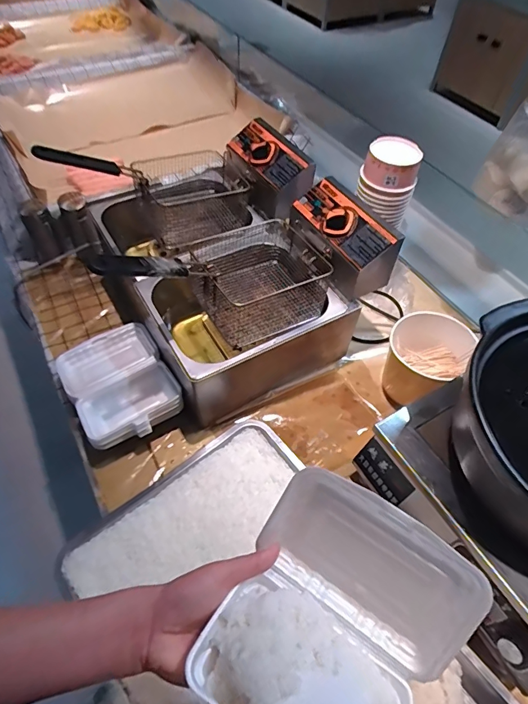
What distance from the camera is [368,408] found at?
83.2 cm

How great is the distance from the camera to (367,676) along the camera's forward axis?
0.35 meters

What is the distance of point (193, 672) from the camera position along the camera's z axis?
33.9 cm

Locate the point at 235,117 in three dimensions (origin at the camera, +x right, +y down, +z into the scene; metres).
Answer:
(-0.093, -0.749, 1.346)

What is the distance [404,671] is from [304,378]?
0.55 m

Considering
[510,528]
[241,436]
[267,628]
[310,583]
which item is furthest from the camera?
[241,436]

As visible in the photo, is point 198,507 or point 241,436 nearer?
point 198,507

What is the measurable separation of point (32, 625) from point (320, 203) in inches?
29.42

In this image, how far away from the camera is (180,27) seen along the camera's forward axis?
152.7cm

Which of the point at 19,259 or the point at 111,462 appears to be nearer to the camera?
the point at 111,462

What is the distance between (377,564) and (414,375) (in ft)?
1.57

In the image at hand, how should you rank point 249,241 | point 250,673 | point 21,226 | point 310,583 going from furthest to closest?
point 21,226 → point 249,241 → point 310,583 → point 250,673

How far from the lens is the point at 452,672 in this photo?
1.847ft

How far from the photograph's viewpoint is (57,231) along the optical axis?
98.2cm

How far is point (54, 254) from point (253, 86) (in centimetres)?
99.3

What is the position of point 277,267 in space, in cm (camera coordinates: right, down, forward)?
(2.8, -16.9, 84.5)

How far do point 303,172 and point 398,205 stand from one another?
0.663 feet

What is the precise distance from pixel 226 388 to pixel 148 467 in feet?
0.64

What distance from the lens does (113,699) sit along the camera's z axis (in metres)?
0.41

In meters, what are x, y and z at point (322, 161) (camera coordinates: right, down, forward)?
(0.167, -0.548, 1.209)

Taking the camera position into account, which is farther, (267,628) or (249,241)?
(249,241)

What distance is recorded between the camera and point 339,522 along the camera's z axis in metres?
0.39

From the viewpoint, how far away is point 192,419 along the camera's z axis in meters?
0.80
